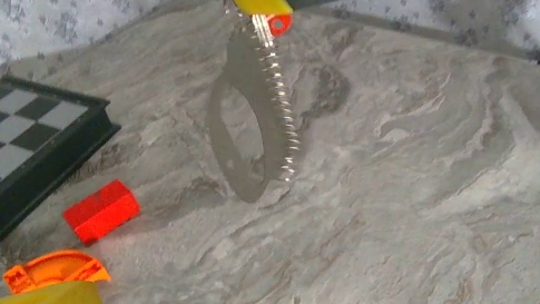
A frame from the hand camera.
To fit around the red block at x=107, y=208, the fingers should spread 0.039 m.
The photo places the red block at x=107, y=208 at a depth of 0.413 m.
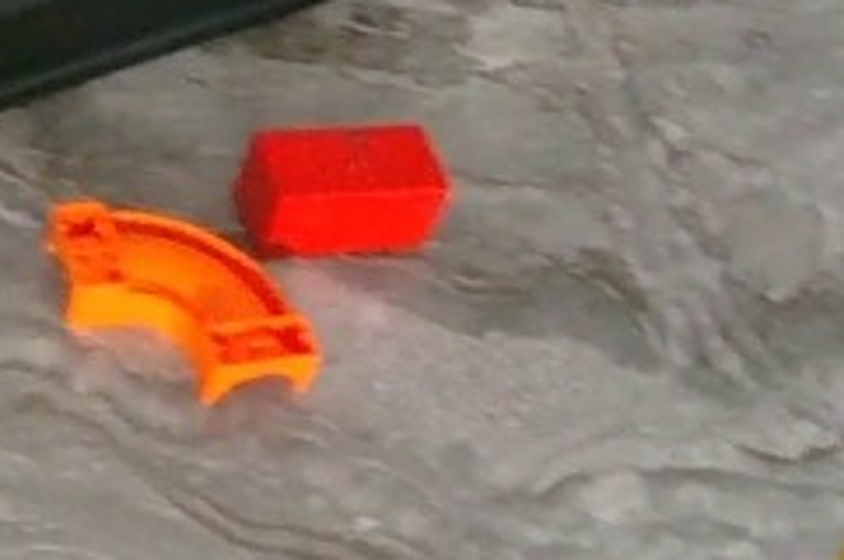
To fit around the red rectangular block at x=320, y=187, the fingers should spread 0.038 m.
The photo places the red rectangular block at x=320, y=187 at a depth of 0.419 m.
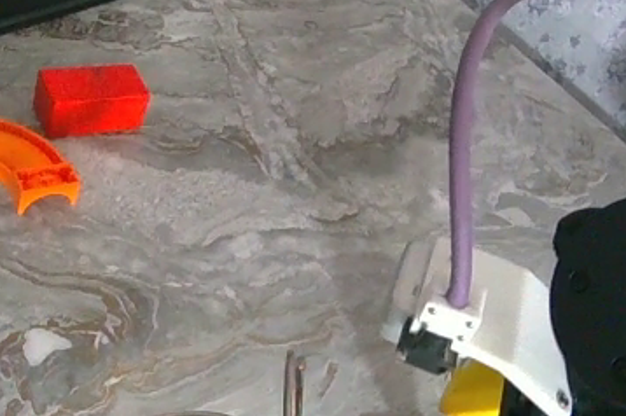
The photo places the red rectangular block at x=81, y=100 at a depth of 0.393 m.
